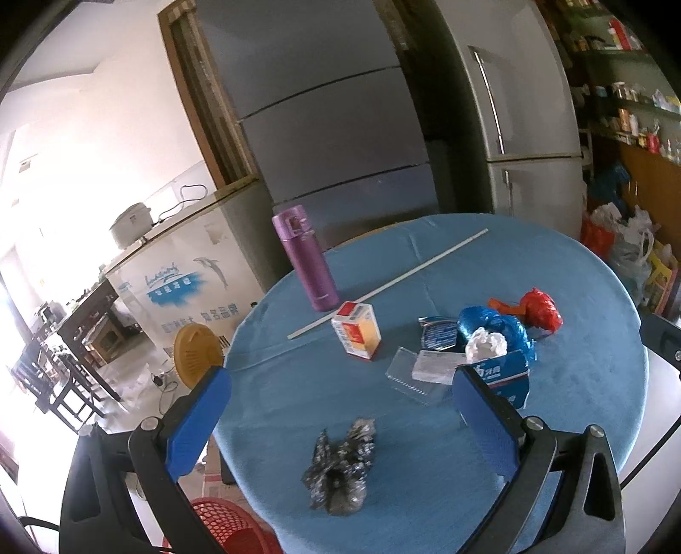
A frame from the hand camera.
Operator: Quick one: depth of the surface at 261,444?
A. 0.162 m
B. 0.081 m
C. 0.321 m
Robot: C. 0.321 m
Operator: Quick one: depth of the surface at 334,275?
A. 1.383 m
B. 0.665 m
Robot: B. 0.665 m
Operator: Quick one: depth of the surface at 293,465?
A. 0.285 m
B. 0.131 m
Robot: A. 0.285 m
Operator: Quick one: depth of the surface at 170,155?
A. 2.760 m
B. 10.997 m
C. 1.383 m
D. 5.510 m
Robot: C. 1.383 m
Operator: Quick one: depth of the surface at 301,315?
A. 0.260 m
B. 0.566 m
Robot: B. 0.566 m
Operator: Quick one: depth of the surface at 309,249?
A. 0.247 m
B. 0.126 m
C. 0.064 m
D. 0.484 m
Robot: D. 0.484 m
